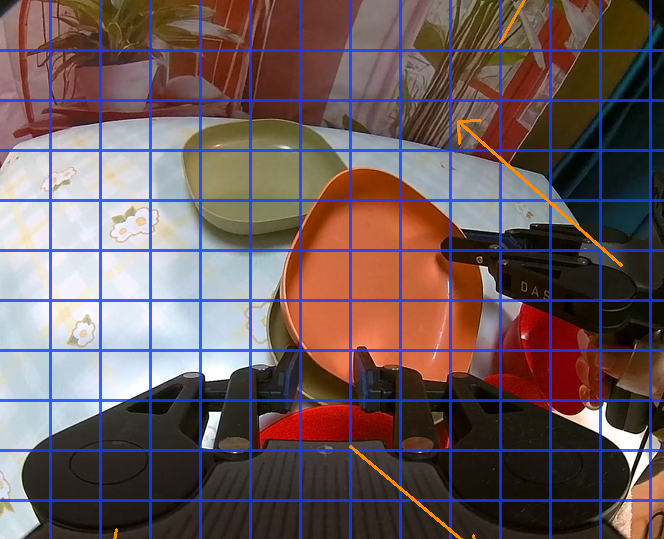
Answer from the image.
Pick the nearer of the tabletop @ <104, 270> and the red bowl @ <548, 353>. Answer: the tabletop
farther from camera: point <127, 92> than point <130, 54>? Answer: yep
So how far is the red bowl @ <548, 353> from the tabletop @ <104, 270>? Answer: 40.6 centimeters
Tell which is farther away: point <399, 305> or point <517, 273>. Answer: point <399, 305>
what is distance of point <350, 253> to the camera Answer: 19.5 centimeters
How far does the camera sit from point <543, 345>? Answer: 24.9 centimeters
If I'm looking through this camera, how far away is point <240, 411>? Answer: 7.5 centimeters
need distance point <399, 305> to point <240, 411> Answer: 14.5 centimeters
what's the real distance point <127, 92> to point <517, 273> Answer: 51.2 centimeters
